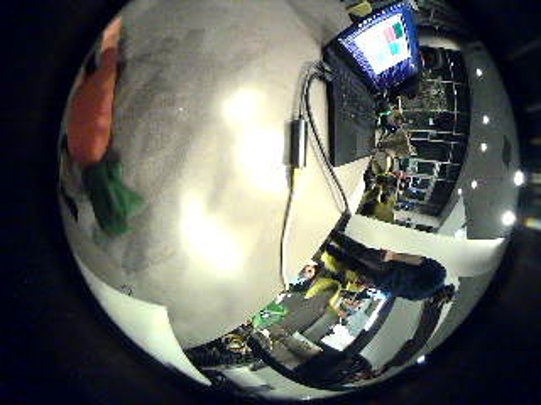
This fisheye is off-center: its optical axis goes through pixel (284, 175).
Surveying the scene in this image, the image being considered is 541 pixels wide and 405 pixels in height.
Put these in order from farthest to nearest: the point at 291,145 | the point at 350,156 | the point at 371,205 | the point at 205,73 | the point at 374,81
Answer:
the point at 371,205, the point at 374,81, the point at 350,156, the point at 291,145, the point at 205,73

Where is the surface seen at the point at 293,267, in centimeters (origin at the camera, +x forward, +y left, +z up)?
(20.4, -1.3, -19.1)

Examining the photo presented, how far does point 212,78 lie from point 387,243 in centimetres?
231.5

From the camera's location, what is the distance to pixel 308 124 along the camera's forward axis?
19.1 cm

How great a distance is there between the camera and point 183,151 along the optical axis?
0.289 ft

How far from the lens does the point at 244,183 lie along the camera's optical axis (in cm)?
13.0

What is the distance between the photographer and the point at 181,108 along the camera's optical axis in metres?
0.08

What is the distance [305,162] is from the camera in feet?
0.54

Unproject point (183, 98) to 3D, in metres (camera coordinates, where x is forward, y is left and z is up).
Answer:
(0.080, 0.090, 0.061)

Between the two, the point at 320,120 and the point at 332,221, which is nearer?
the point at 320,120

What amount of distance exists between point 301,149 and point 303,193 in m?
0.07

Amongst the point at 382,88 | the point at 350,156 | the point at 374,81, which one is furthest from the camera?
the point at 382,88

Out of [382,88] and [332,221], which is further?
[382,88]

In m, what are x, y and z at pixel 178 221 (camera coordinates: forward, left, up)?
(0.087, 0.099, -0.049)

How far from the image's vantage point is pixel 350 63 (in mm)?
233

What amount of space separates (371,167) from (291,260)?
250.8cm

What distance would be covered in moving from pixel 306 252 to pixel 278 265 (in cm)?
7.4

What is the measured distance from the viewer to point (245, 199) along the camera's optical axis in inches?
5.25

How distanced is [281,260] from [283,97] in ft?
0.82

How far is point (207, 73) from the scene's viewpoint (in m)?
0.09

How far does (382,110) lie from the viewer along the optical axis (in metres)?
0.43

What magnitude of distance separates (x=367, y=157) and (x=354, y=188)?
166 mm

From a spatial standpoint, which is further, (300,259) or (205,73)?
(300,259)
